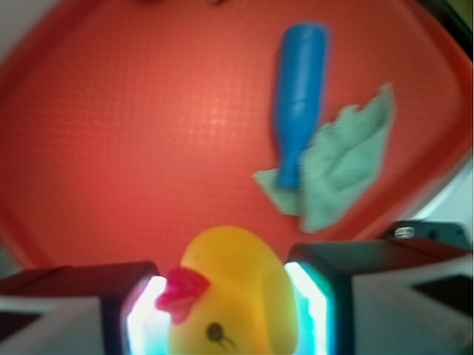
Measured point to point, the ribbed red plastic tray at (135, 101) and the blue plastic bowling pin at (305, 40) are 134 mm apart.
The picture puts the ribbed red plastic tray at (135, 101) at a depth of 193 mm.
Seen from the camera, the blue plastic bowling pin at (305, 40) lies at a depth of 163 mm.
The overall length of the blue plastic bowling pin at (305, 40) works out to 114 mm.
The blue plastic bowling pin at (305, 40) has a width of 31 mm.
